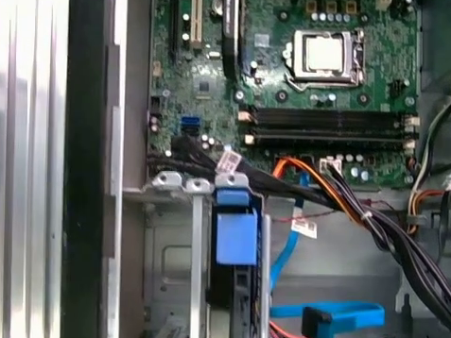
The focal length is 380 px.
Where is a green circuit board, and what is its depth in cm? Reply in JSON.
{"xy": [189, 84], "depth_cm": 33.8}
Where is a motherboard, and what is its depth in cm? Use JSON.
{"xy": [269, 75], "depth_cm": 34.0}
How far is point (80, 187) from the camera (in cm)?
18.0
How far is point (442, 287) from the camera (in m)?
0.247
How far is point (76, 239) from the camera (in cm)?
18.0
